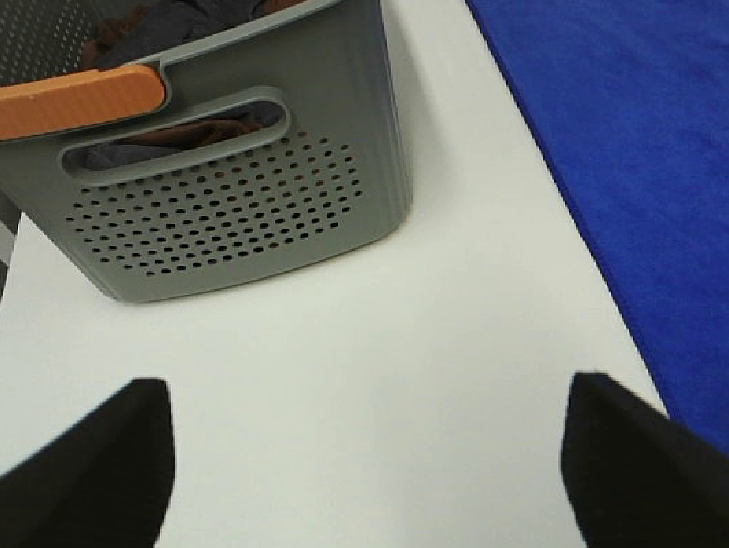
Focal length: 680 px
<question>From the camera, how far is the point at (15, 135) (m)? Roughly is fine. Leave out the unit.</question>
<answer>0.33</answer>
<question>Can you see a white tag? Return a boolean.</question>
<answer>False</answer>
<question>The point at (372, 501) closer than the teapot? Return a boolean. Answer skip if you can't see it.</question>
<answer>skip</answer>
